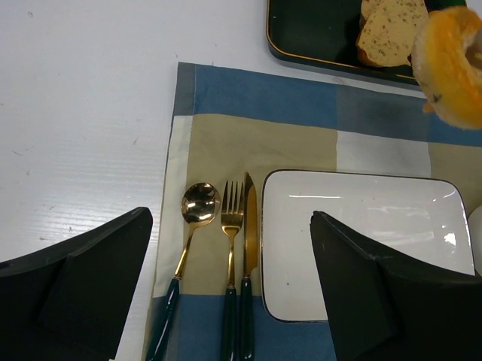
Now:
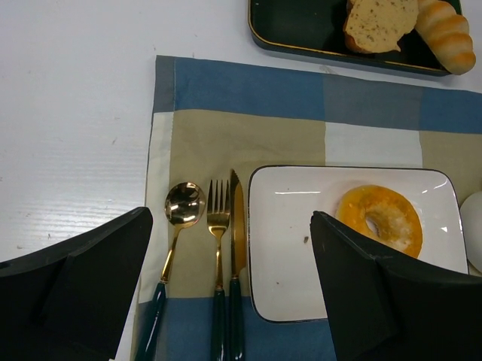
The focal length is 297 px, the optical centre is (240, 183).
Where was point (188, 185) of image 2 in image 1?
[206, 185]
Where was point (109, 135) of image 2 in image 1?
[131, 135]
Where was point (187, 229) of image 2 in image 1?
[201, 228]
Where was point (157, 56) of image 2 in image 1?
[179, 63]
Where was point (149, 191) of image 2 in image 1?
[167, 190]
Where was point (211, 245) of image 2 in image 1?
[224, 244]
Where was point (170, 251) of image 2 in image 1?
[185, 248]
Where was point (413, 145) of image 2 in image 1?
[422, 156]
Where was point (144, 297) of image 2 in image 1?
[159, 292]
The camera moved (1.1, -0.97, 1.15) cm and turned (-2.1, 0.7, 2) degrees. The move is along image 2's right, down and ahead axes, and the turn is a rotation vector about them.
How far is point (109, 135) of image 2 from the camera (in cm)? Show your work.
Match in image 1: (131, 135)
Lens distortion: small
With the camera's turn undone = (131, 135) rotated by (2.1, -0.7, -2) degrees = (124, 127)
Parallax in x = 124 - 109 = 15 px
Pixels from centre = 124 - 240 = -116 px
Depth = (focal length × move right - pixels from centre × move ahead) / parallax = (297 × 1.1 - (-116) × 1.15) / 15 = (326.7 - (-133.4)) / 15 = 460.1 / 15 = 30.7 cm
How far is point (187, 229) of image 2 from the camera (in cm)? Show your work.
Match in image 1: (201, 228)
Lens distortion: small
With the camera's turn undone = (201, 228) rotated by (2.1, -0.7, -2) degrees = (199, 218)
Parallax in x = 199 - 187 = 12 px
Pixels from centre = 199 - 240 = -41 px
Depth = (focal length × move right - pixels from centre × move ahead) / parallax = (297 × 1.1 - (-41) × 1.15) / 12 = (326.7 - (-47.15)) / 12 = 373.85 / 12 = 31.2 cm
